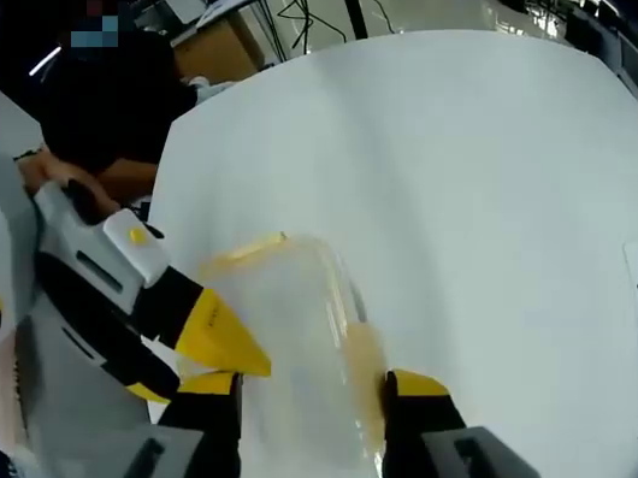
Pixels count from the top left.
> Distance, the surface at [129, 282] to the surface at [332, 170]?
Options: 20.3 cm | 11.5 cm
20.3 cm
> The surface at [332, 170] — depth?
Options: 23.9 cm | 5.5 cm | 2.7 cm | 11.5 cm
23.9 cm
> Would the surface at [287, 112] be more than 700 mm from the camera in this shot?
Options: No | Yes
No
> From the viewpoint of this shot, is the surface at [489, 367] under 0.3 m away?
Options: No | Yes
Yes
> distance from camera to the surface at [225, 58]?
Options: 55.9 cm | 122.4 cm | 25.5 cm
122.4 cm
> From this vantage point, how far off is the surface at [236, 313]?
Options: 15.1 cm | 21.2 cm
21.2 cm
